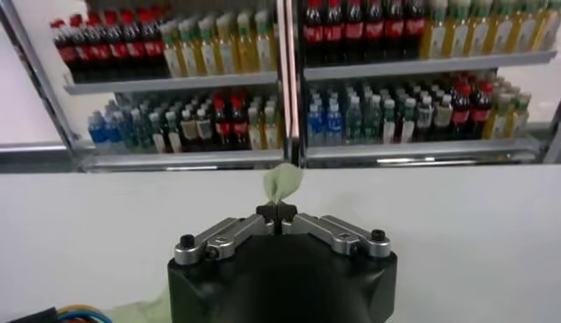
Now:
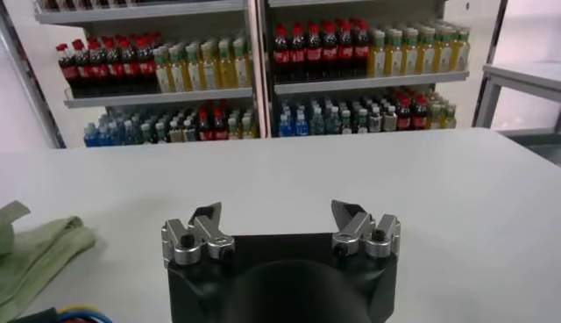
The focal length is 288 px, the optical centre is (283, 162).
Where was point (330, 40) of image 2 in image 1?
[376, 13]
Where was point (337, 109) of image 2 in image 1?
[379, 98]
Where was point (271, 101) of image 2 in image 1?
[299, 87]
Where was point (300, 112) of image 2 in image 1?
[333, 102]
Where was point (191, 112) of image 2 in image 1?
[206, 99]
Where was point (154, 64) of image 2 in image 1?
[162, 43]
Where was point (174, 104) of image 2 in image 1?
[187, 90]
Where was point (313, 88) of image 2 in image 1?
[350, 73]
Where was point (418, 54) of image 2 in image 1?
[489, 29]
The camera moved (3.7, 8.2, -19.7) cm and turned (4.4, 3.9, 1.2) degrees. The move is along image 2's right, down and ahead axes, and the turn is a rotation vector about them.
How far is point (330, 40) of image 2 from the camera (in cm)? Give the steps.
Match in image 1: (376, 13)
Lens distortion: small
Without the rotation = (376, 13) rotated by (-4.4, -3.9, -1.2) degrees = (349, 41)
Disparity in x = 349 − 330 = 19 px
Pixels from centre = 349 − 283 = 66 px
Depth = (focal length × move right − pixels from centre × move ahead) ÷ disparity = (288 × 3.7 − 66 × (-19.7)) ÷ 19 = (1065.6 − (-1300.2)) ÷ 19 = 2365.8 ÷ 19 = 124.5 cm
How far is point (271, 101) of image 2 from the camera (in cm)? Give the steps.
Match in image 1: (299, 87)
Lens distortion: small
Without the rotation = (299, 87) rotated by (-4.4, -3.9, -1.2) degrees = (278, 110)
Disparity in y = 110 − 101 = 9 px, too small to triangulate
Estimated depth ≈ 125.9 cm
